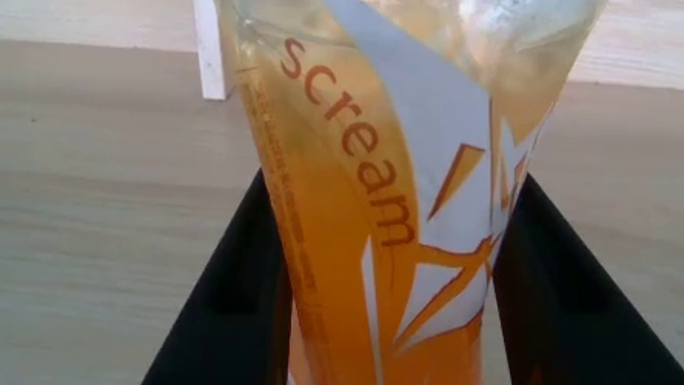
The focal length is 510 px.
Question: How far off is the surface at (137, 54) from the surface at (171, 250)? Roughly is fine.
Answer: Best guess: 30 cm.

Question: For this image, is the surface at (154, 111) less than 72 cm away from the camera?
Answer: Yes

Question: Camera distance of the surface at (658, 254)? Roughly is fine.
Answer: Around 26 cm.

